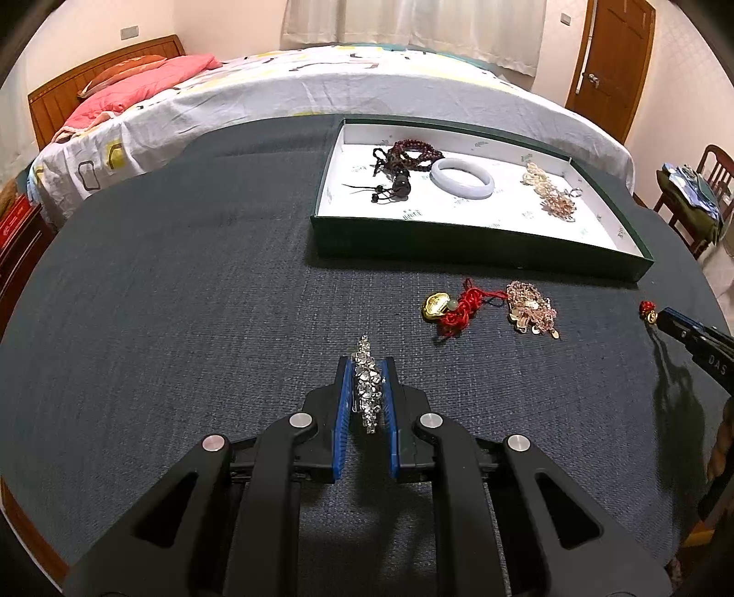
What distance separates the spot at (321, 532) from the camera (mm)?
93

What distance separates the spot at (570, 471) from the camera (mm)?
105

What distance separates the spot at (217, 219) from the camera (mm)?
219

